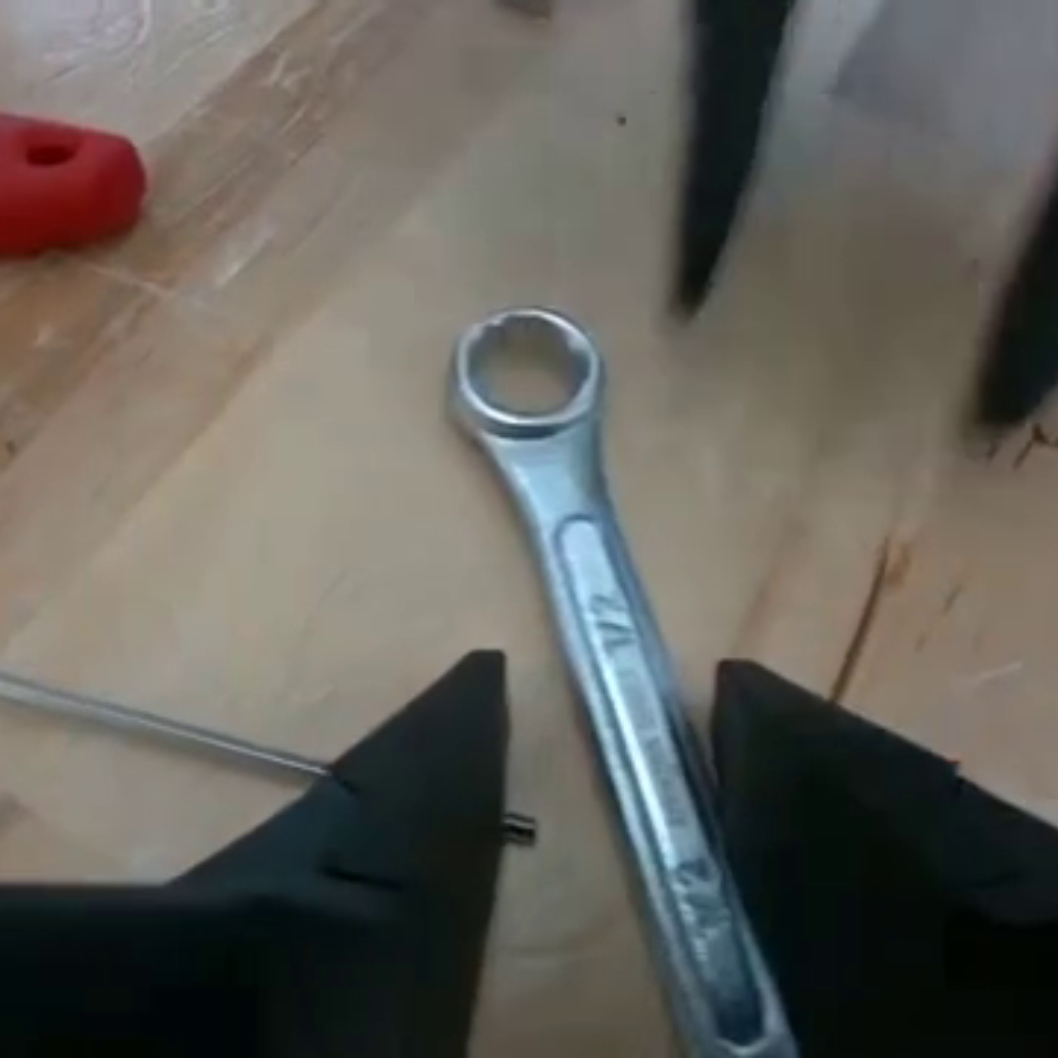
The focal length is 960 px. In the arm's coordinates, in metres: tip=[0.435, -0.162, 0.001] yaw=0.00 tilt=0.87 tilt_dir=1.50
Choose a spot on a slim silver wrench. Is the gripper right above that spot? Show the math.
Slim silver wrench: at (580, 574)
Going straight down, the gripper lands at: (601, 713)
Error right in the picture ≈ -0.002 m
Error up in the picture ≈ 0.017 m
Picture right, in the arm's axes = (cos(yaw), sin(yaw)) = (cos(0.00), sin(0.00)) = (1.000, 0.000)
Picture up, in the arm's axes = (-sin(yaw), cos(yaw)) = (0.000, 1.000)
Move = error right * picture right + error up * picture up = -0.002 * (1.000, 0.000) + 0.017 * (0.000, 1.000) = (-0.002, 0.017) m
New position = tip + move = (0.435, -0.162) + (-0.002, 0.017) = (0.433, -0.145) m
Distance to move = sqrt((-0.002)^2 + 0.017^2) = 0.017 m
Lined up (within 0.02 m)? 0.017 < 0.02, so yes
